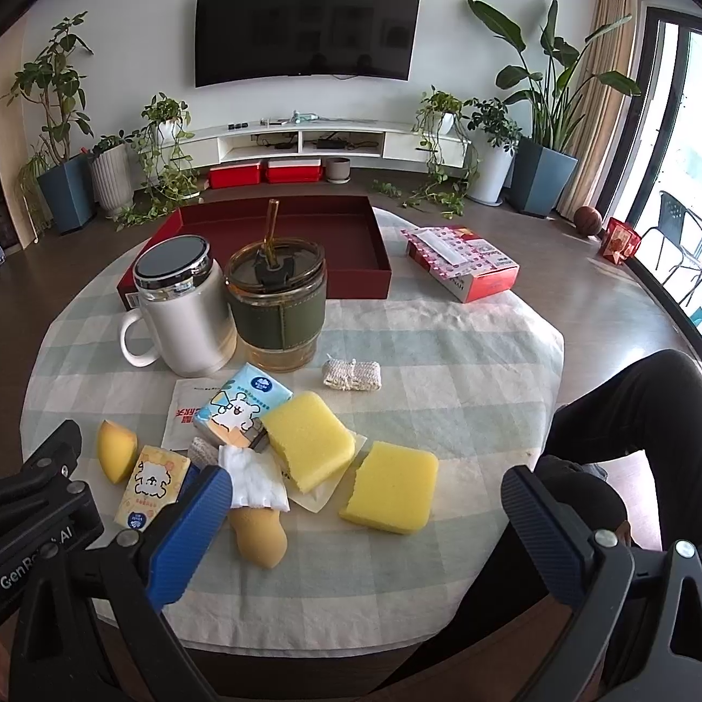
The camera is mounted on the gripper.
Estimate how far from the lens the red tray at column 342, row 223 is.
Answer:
20.9 inches
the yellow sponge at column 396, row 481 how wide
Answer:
2.3 inches
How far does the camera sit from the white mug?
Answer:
10.2 inches
